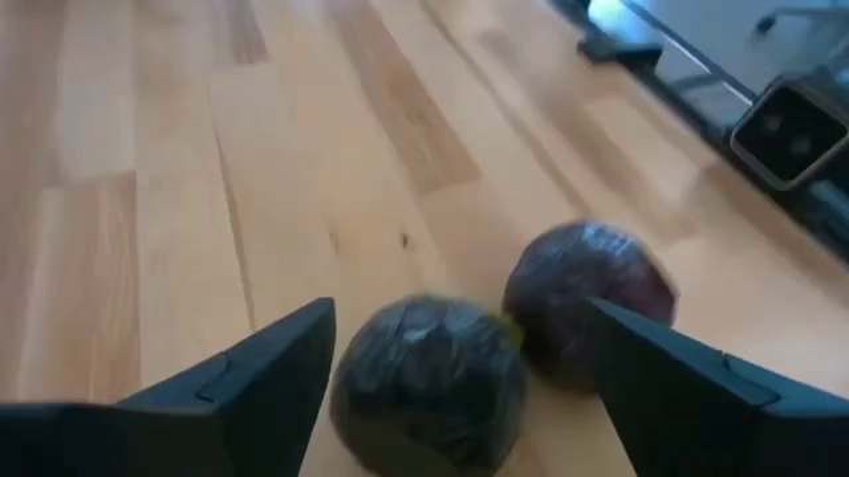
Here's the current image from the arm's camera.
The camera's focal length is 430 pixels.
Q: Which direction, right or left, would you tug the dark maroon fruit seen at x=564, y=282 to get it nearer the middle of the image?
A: left
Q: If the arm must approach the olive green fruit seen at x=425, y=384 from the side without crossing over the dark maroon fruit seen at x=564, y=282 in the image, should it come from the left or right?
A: left
